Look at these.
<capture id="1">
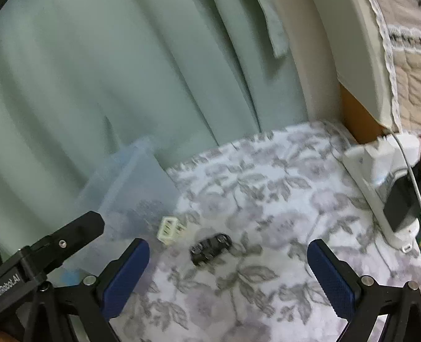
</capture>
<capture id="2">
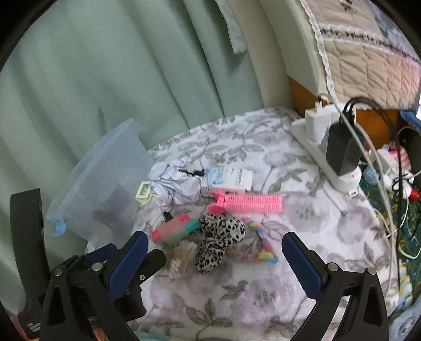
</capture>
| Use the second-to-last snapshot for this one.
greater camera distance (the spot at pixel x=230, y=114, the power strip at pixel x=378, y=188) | spot at pixel x=230, y=114 |
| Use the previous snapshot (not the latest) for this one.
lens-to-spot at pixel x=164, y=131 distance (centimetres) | 47 |
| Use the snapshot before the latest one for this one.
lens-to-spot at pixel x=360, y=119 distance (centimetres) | 25 |
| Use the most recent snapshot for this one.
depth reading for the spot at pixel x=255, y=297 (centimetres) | 14 |
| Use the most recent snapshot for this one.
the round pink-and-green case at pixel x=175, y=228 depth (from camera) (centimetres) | 19 |
